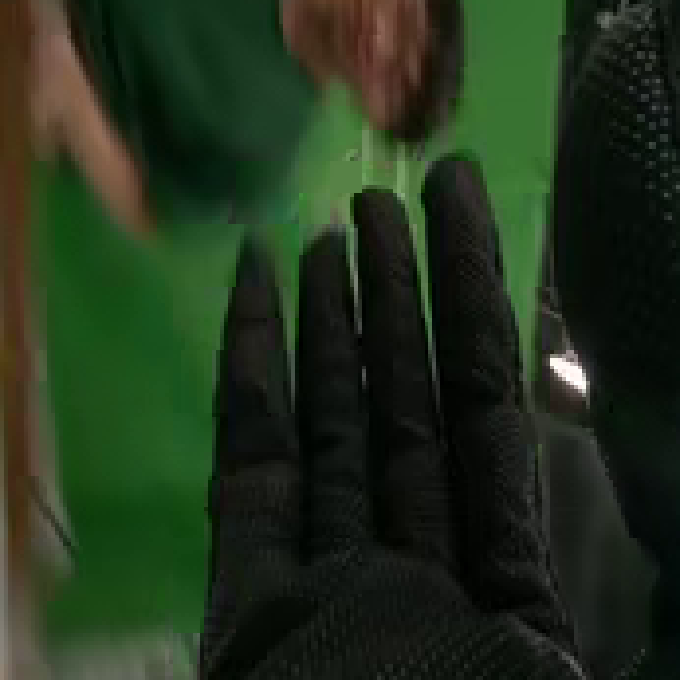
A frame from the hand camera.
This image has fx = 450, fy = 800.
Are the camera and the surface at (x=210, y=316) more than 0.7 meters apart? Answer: Yes.
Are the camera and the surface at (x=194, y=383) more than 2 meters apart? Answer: No.
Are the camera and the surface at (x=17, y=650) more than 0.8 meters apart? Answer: No.
